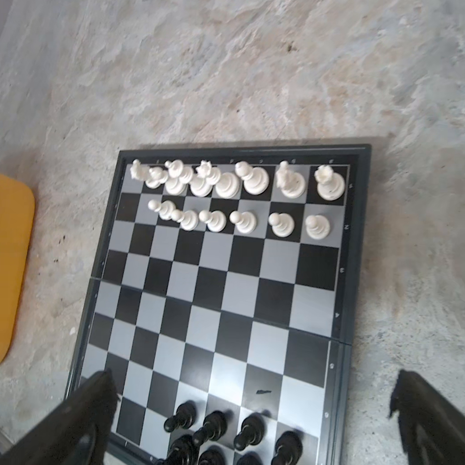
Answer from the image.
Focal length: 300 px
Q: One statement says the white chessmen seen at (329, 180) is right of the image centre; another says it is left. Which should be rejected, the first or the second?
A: The second.
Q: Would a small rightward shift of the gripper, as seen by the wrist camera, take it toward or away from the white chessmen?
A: Toward.
